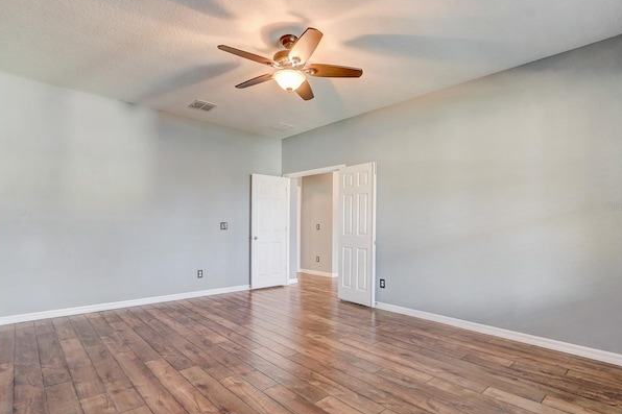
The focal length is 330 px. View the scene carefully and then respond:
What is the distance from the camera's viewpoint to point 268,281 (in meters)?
6.02

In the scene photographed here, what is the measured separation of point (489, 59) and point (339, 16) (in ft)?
5.69

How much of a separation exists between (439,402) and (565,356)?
1.64 meters

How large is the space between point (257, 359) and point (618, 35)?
13.9 feet

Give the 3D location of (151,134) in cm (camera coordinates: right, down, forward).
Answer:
(-235, -108, 485)

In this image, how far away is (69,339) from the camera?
10.9 feet

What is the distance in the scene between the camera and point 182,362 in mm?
2814

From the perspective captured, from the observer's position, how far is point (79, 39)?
2962 millimetres

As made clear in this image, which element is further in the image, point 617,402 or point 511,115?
point 511,115

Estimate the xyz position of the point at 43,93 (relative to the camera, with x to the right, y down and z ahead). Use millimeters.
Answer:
(-3252, -1382, 3978)

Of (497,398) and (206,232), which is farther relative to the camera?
(206,232)

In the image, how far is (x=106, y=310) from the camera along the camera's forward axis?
4341 millimetres

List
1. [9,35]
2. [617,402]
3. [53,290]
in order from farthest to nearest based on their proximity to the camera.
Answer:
[53,290] > [9,35] > [617,402]

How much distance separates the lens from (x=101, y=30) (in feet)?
9.30

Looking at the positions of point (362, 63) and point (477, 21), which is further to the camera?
point (362, 63)

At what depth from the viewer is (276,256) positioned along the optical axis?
6193mm

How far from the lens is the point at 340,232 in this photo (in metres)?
5.20

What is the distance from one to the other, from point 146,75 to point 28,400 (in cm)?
317

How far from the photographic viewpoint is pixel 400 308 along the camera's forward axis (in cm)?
442

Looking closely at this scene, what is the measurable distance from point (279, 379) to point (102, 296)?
3.12 meters

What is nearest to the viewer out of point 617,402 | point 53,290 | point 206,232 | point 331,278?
point 617,402

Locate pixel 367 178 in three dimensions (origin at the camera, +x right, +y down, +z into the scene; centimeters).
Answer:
(84, -41, 483)

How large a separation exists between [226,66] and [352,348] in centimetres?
313
